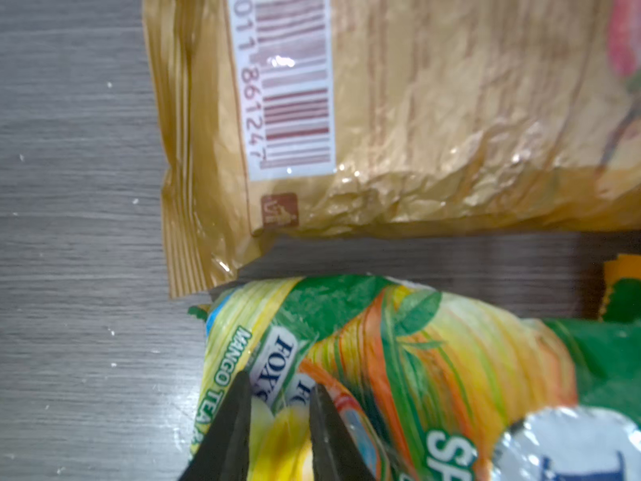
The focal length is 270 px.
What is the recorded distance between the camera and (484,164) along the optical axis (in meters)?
0.076

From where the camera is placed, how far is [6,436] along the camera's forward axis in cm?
10.8

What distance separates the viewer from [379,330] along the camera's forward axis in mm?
86

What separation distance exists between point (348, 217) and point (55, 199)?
127mm

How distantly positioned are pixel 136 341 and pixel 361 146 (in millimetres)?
122

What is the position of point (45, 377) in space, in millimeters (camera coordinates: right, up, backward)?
(-129, -61, -108)

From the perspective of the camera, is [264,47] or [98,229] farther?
[98,229]

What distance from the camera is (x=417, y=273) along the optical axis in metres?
0.122

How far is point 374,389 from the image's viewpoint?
3.19 inches

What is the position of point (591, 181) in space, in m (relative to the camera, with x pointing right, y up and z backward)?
(0.072, 0.015, -0.084)

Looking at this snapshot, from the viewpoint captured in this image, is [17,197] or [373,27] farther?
[17,197]

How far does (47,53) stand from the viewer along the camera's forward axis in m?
0.099

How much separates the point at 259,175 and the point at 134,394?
0.117m

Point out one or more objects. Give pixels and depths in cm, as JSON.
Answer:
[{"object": "green-yellow packet", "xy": [434, 354], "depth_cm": 8.2}]

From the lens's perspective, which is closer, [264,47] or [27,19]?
[264,47]

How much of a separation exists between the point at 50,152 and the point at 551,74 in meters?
0.172

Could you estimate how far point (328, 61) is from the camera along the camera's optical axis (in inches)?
2.53

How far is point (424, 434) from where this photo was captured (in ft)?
0.250
